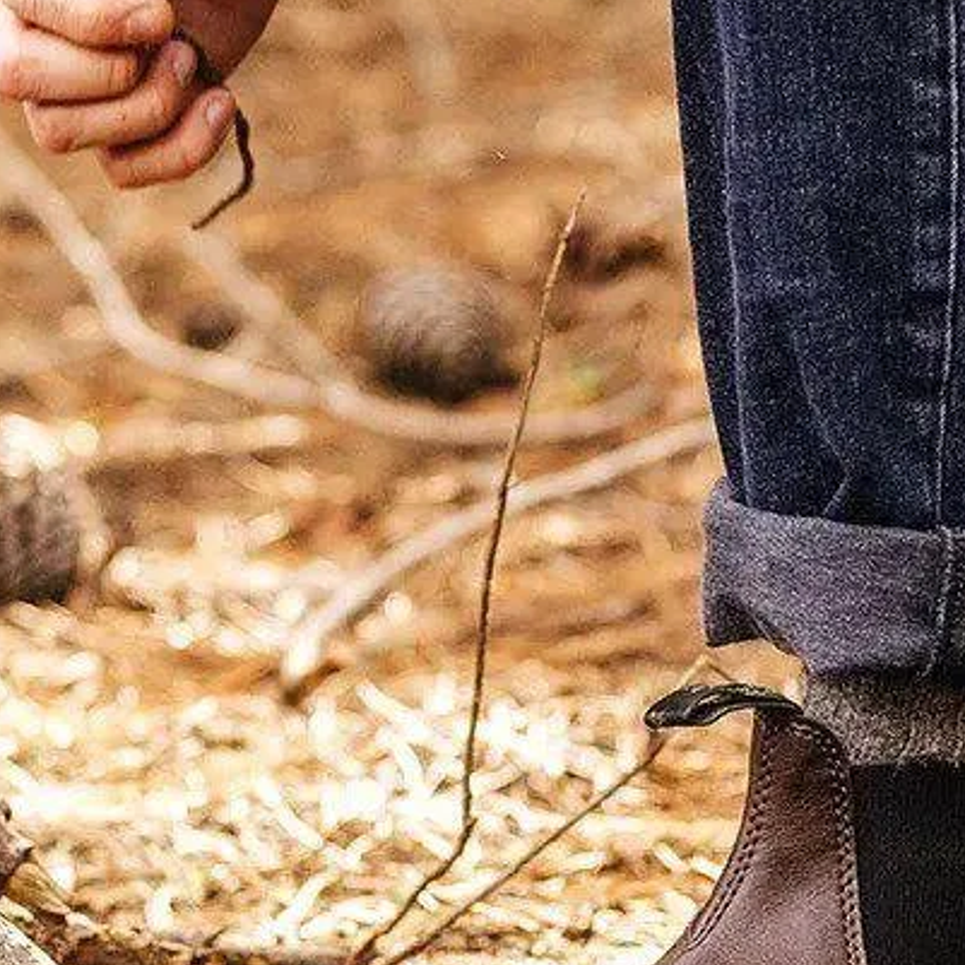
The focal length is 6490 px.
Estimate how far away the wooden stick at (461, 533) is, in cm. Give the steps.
Edges: (278, 682), (705, 418)
Real size ≈ 41.3 cm
Size in pixels = √((705 − 278)² + (682 − 418)²) = 502 px
Distance from the camera = focal length × real size / size in pixels = 6490 × 41.3 / 502 = 533.9 cm
